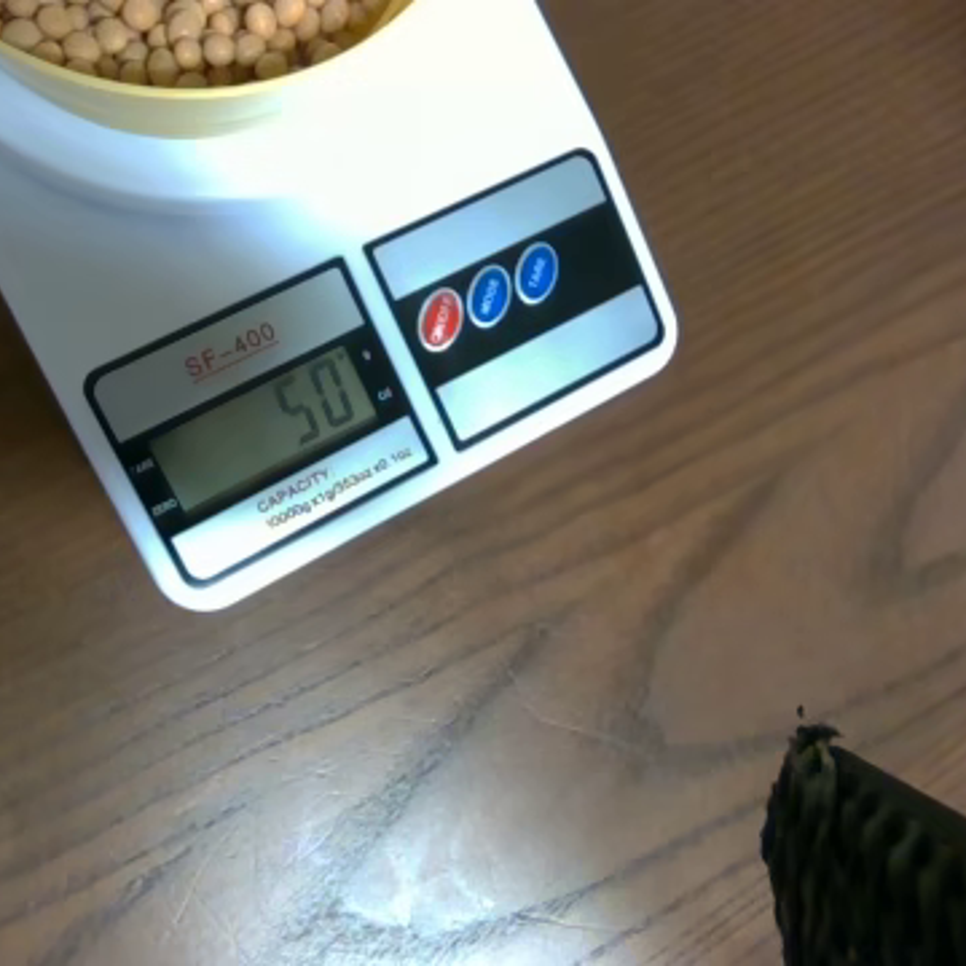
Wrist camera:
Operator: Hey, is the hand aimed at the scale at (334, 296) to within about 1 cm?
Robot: Nope.
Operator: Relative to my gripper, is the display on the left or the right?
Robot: Left.
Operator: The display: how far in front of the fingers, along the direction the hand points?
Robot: 11.7 cm.
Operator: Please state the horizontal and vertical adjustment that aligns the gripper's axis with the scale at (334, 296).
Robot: Left: 0.9 cm, up: 2.1 cm.
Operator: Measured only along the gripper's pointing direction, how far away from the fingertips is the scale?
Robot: 13.5 cm.
